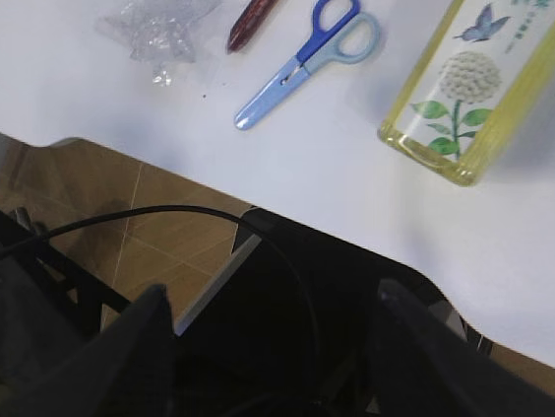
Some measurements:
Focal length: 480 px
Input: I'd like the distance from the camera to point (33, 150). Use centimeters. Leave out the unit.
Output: 157.2
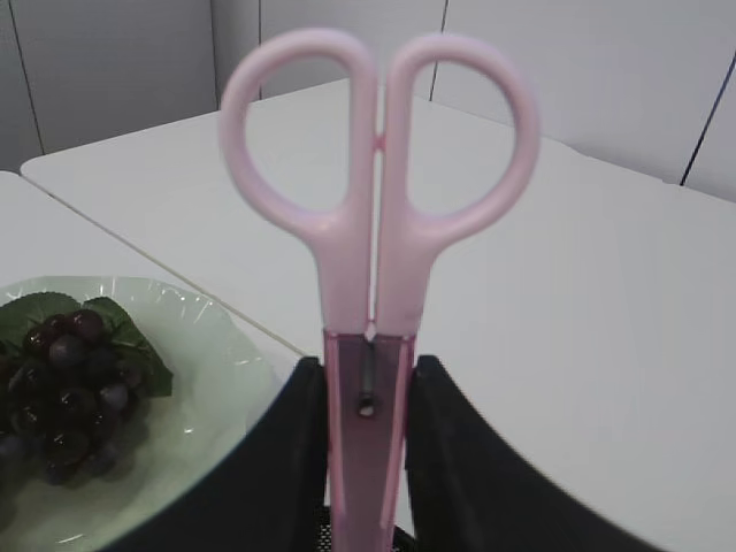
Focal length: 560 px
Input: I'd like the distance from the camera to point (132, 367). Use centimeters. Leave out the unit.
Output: 33.6
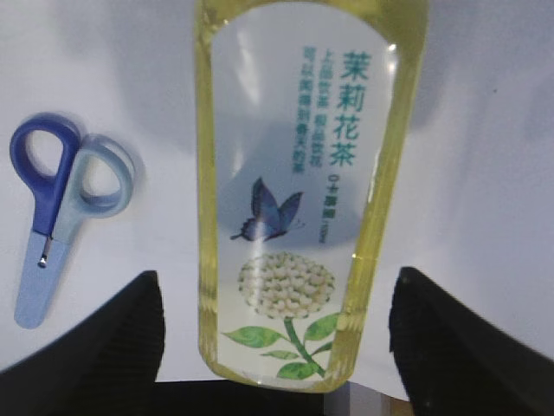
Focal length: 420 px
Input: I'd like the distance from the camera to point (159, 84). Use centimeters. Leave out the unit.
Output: 16.5
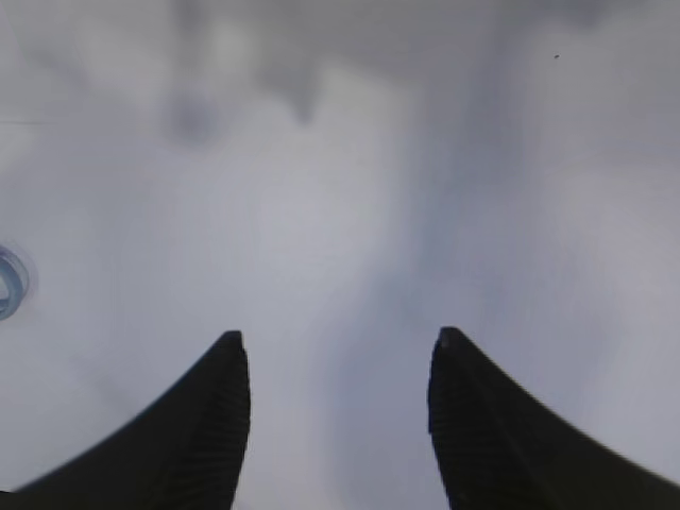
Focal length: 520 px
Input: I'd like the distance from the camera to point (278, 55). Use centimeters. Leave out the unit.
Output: 20.7
